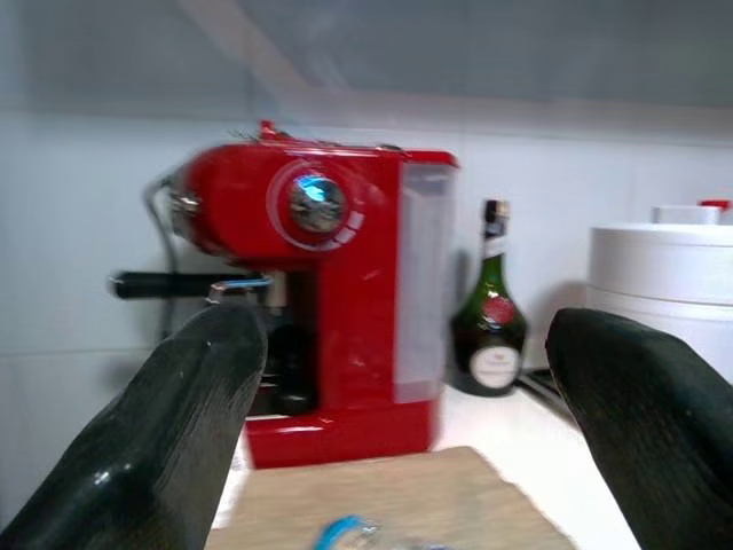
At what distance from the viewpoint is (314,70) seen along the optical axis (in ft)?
1.936

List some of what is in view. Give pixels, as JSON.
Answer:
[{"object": "white tiled wall", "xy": [69, 228]}]

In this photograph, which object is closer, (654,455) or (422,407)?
(654,455)

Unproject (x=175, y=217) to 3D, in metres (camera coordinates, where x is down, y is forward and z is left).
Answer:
(-0.053, 0.406, 0.167)

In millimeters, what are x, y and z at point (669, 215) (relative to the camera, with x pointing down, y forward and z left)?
(-73, 539, -354)

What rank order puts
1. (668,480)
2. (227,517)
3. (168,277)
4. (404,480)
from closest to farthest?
(668,480) → (227,517) → (404,480) → (168,277)

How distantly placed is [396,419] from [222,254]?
0.217m

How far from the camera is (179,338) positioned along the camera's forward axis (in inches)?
2.97

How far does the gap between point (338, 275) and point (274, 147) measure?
11.8cm

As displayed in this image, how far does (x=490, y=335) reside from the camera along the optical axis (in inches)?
22.35

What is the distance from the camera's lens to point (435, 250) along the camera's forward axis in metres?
0.426

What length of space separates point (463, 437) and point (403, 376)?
4.40 inches

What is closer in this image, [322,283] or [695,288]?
[322,283]

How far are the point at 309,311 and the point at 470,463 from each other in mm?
204

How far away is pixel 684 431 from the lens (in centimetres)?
6.1

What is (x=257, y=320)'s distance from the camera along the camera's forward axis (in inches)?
3.68

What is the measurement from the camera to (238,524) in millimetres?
335

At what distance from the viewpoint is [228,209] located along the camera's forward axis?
369mm
